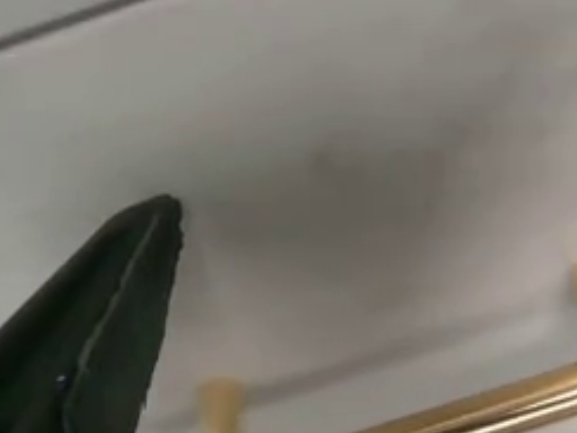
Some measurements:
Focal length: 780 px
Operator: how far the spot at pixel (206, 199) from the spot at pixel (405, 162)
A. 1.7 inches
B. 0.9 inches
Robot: A.
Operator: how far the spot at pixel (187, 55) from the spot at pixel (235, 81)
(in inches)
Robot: 0.4 inches
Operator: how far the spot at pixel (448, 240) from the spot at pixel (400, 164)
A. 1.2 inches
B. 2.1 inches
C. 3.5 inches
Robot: A.
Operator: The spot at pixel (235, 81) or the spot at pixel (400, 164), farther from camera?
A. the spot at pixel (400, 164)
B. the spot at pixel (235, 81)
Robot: A.
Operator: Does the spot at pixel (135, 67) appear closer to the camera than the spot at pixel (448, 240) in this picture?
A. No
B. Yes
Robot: B.
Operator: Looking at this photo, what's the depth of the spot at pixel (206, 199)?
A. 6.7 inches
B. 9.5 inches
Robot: A.
